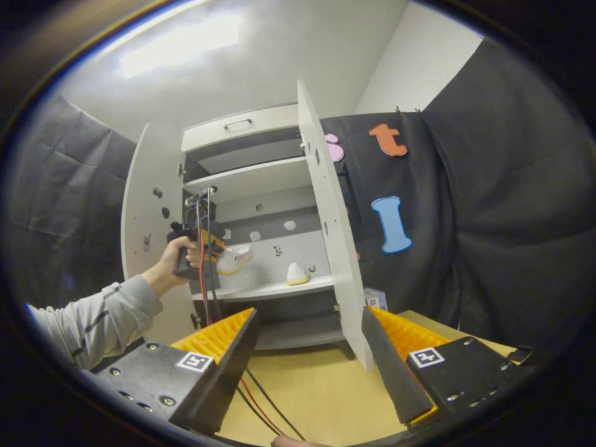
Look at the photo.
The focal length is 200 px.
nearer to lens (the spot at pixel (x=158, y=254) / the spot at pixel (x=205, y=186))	spot at pixel (x=158, y=254)
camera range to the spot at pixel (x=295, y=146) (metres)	0.85
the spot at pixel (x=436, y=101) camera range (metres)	0.82
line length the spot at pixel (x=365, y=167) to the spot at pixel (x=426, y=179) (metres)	0.36
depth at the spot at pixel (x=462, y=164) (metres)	0.77
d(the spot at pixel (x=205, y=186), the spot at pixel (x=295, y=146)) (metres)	0.44
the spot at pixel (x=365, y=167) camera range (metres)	1.00
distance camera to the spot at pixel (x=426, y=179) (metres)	0.92
